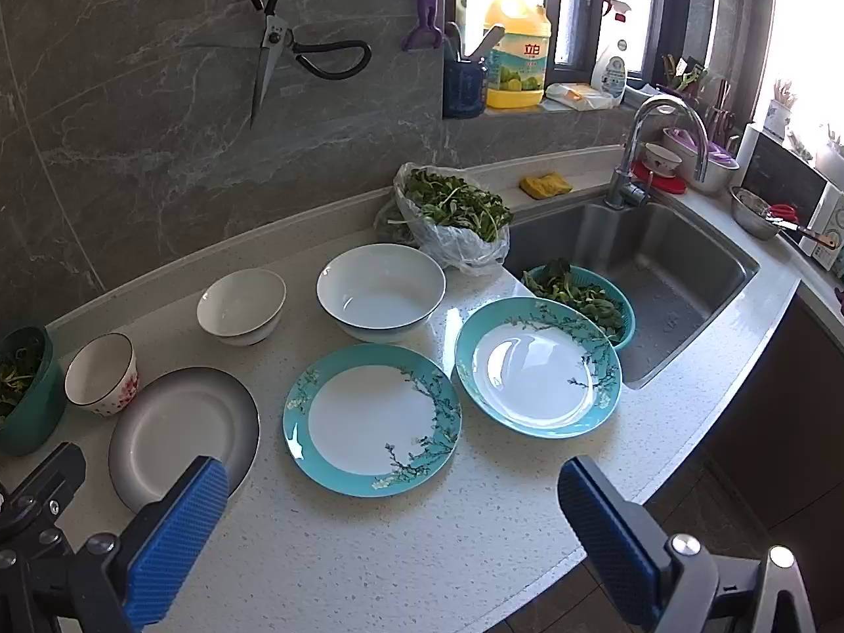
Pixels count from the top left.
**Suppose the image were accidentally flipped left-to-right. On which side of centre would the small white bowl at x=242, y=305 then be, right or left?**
right

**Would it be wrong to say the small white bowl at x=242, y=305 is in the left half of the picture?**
no

